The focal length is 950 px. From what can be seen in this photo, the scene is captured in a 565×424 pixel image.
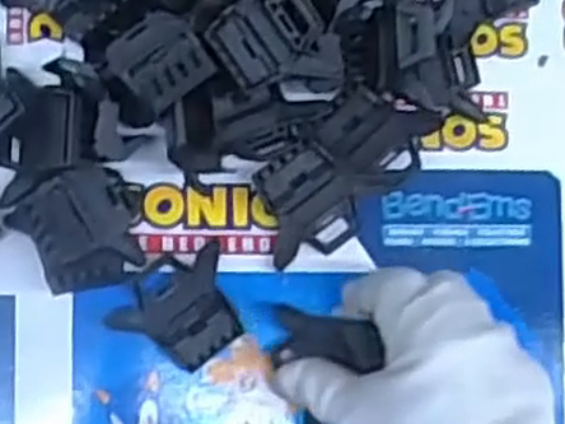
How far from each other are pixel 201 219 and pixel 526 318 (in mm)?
180

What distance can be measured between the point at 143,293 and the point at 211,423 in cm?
7.6

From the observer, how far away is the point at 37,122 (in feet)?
1.503

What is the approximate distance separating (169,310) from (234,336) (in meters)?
0.035

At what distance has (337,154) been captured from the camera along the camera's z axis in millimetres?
497

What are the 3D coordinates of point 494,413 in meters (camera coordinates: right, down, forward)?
(0.088, 0.085, 0.403)

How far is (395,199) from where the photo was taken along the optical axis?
1.677 feet

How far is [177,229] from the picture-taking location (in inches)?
19.14

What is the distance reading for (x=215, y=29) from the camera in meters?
0.453

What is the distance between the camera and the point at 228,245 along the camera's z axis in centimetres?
49.1

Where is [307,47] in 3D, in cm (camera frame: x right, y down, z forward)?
(1.1, -7.9, 47.4)

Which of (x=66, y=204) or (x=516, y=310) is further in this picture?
(x=516, y=310)

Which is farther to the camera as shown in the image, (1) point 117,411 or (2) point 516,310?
(2) point 516,310

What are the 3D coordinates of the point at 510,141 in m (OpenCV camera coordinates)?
(0.119, -0.036, 0.525)

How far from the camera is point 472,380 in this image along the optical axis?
0.412m

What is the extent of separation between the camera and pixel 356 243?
1.630ft

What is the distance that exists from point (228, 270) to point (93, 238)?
76 mm

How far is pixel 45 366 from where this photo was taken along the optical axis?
0.463 m

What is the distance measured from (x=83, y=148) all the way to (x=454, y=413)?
20.7cm

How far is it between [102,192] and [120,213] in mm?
13
